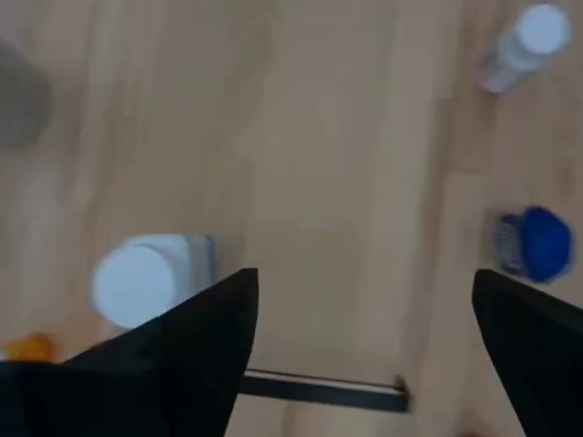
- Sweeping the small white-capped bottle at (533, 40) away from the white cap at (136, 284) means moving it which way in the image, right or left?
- Right
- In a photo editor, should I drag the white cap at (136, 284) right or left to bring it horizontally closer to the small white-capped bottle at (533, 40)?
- Right
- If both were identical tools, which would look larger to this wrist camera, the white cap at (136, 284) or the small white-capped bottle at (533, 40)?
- The white cap
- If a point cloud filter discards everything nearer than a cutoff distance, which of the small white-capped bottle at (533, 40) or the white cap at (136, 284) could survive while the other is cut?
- The small white-capped bottle
